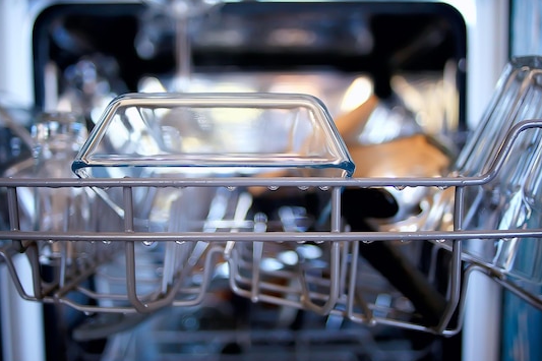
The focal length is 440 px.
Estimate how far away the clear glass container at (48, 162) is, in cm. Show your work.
Opposite edges: (46, 112), (58, 263)
True size ~ 14.7 cm
Size in the image = sqrt((58 - 46)**2 + (263 - 112)**2) = 151 px
Distance from the camera = focal length * true size / size in the image = 440 * 14.7 / 151 = 42.8 cm
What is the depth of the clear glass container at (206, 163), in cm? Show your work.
Opposite edges: (71, 168), (353, 168)
True size ~ 25.7 cm
Size in the image = 353 - 71 = 282 px
Distance from the camera = focal length * true size / size in the image = 440 * 25.7 / 282 = 40.1 cm
